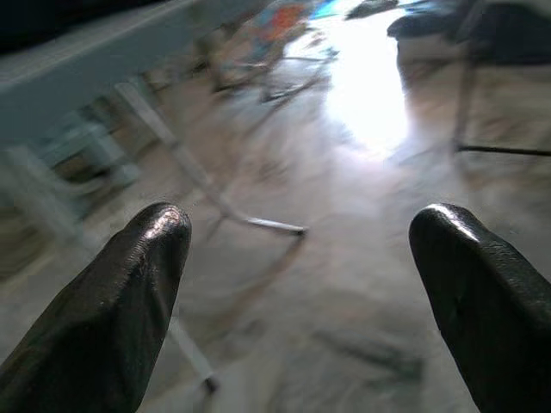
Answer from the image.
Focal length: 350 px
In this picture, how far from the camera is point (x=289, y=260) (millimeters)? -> 1025 millimeters
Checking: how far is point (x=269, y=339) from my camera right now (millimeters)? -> 866 millimeters
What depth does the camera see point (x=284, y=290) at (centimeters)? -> 95.3 centimeters
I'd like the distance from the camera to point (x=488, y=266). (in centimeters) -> 6.7 centimeters
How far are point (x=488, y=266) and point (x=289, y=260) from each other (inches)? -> 38.1 inches
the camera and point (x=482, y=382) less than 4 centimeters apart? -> No
